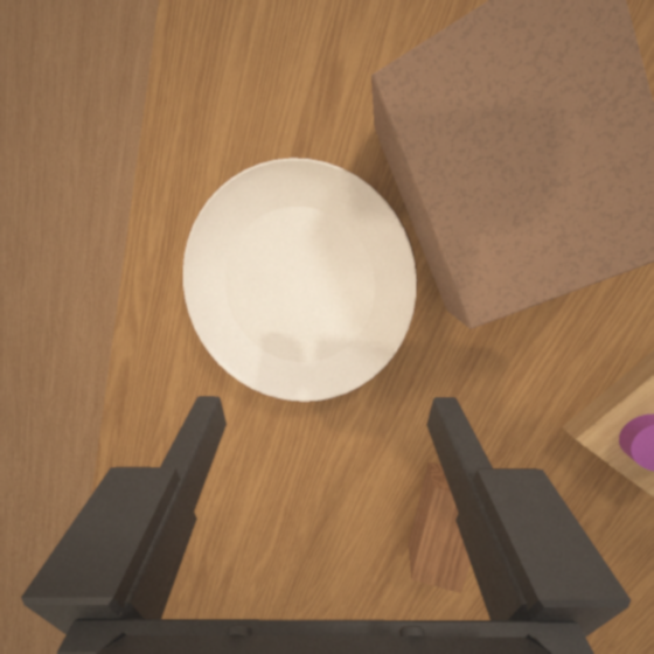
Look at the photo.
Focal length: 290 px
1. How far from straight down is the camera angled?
17 deg.
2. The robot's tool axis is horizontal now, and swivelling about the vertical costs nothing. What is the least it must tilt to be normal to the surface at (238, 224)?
68 deg.
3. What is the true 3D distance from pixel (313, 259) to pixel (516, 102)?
11.7 centimetres.
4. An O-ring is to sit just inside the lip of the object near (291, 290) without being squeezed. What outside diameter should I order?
14.5 centimetres.
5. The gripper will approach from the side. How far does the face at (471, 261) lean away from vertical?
90 deg.
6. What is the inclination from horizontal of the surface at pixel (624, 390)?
89 deg.
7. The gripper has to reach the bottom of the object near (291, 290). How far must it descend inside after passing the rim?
1.2 centimetres.
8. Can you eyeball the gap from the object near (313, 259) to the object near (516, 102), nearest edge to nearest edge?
0.7 centimetres.
